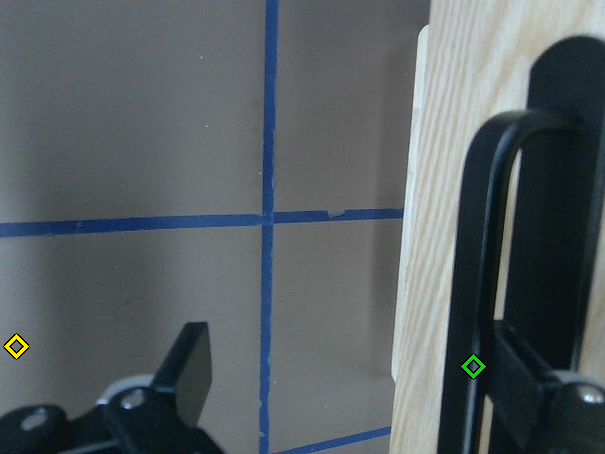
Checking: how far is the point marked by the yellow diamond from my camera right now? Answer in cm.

32.6 centimetres.

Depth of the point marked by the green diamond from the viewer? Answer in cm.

13.1 centimetres.

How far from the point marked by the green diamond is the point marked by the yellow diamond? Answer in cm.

33.4 centimetres.

